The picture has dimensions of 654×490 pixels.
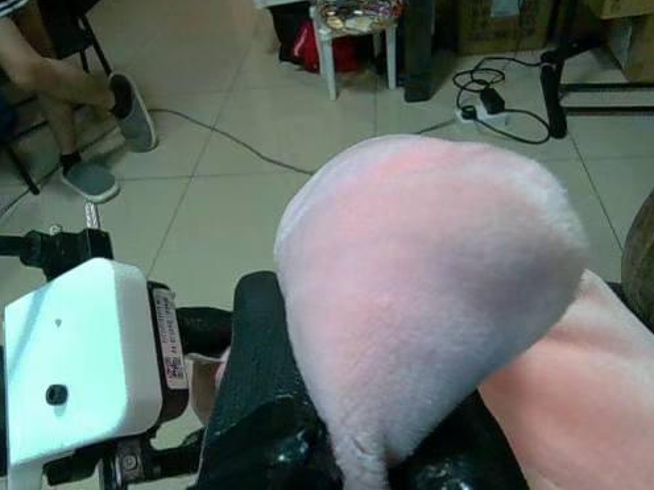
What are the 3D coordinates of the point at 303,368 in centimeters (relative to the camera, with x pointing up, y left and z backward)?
(-1.4, 0.3, -6.2)

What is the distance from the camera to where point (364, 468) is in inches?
2.23

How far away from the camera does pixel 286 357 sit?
0.211 feet

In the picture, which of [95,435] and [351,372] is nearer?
[351,372]

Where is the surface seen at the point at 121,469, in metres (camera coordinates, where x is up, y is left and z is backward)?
(-0.069, 0.063, -0.158)

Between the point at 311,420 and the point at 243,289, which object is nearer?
the point at 311,420

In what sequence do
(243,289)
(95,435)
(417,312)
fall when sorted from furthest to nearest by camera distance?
(95,435) > (243,289) > (417,312)

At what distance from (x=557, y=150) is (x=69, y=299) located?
1369 millimetres

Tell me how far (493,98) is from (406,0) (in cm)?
34.8

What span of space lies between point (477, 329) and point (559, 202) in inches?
0.73

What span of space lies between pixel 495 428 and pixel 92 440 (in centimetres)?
12.6

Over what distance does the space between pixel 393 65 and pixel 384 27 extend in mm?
144

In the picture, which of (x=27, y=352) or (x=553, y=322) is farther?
(x=27, y=352)

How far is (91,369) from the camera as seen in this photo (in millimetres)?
151

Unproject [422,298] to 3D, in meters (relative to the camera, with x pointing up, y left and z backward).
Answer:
(-0.006, -0.010, -0.056)

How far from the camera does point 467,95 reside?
5.195 feet

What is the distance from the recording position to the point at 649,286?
1.937 ft

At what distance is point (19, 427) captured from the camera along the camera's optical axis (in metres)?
0.162

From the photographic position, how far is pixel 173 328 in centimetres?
17.4

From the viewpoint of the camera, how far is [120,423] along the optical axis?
0.144 meters

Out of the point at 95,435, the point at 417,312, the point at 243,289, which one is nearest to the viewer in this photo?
the point at 417,312

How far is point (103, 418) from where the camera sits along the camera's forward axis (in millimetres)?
146

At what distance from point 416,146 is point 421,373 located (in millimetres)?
26
